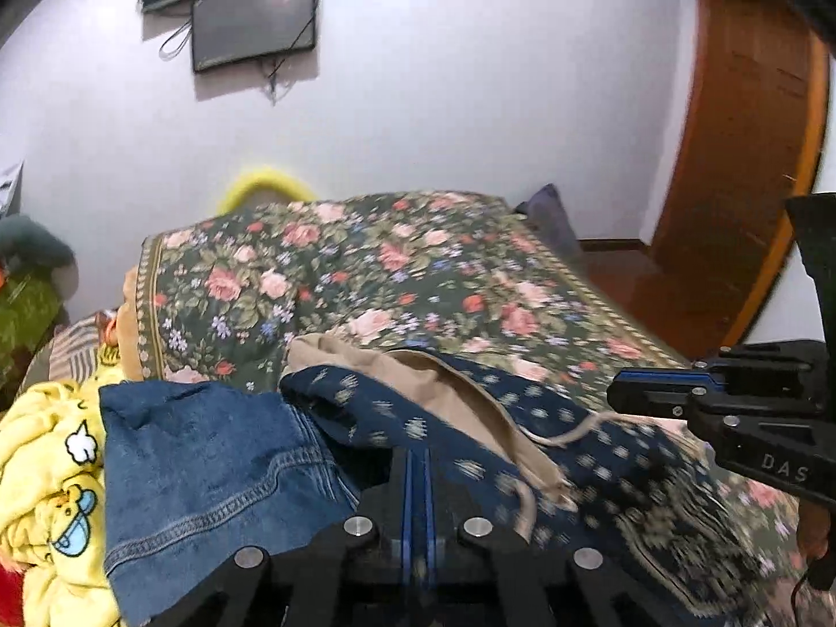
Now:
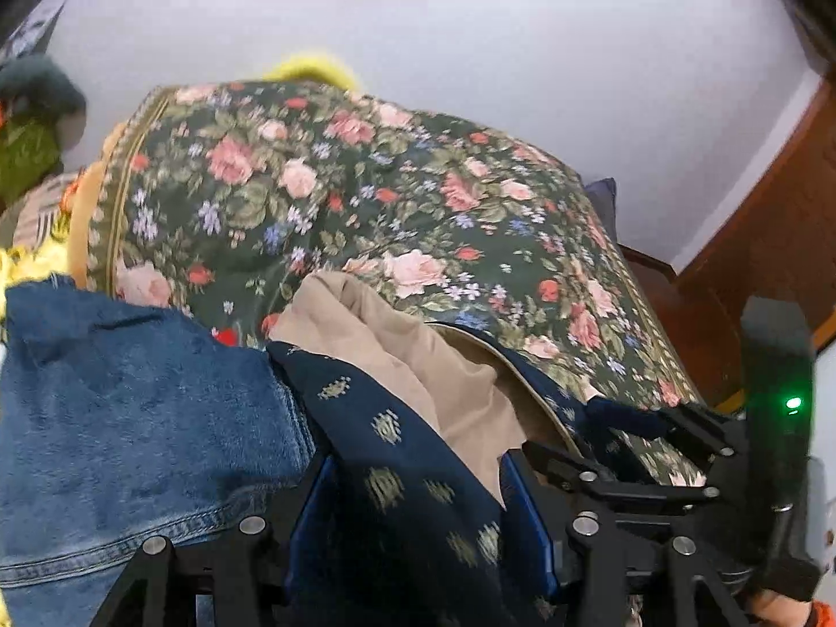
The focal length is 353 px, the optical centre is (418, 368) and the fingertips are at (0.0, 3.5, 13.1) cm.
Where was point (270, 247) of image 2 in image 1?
[267, 338]
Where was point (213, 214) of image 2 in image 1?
[222, 324]
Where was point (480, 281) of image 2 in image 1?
[417, 315]
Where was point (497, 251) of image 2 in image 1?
[427, 289]
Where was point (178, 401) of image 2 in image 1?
[229, 430]
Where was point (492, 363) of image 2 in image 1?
[432, 366]
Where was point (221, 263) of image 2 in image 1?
[238, 357]
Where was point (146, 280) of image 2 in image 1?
[187, 378]
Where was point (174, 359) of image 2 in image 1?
[222, 407]
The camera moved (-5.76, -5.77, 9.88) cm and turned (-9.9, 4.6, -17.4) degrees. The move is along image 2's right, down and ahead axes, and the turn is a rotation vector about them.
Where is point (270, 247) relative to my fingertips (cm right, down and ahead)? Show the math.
In image 1: (267, 338)
Lens distortion: too large to triangulate
Depth by eye: about 27.9 cm
Right of the camera: about -13.1 cm
Down from the camera: about -10.7 cm
Offset = (right, down, depth) - fingertips = (-13.1, -10.7, 27.9) - (0.0, 3.5, 13.1) = (-13.1, -14.2, 14.8) cm
Between the fingers? no
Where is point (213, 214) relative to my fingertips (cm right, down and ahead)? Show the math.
In image 1: (222, 324)
Lens distortion: too large to triangulate
Depth by eye: about 24.1 cm
Right of the camera: about -17.4 cm
Down from the camera: about -13.1 cm
Offset = (right, down, depth) - fingertips = (-17.4, -13.1, 24.1) - (0.0, 3.5, 13.1) = (-17.4, -16.6, 11.0) cm
Between the fingers? no
